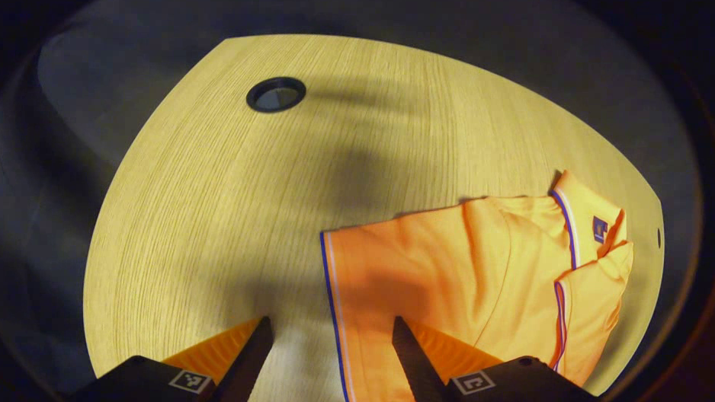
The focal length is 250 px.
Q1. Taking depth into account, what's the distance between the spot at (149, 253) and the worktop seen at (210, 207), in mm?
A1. I get 79 millimetres.

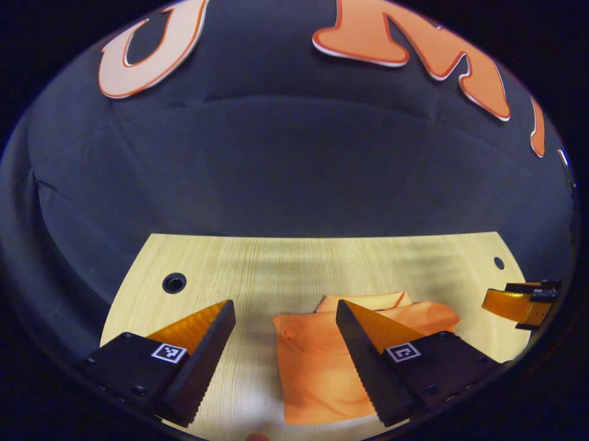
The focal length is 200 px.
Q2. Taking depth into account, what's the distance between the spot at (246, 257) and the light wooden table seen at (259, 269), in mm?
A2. I get 47 millimetres.

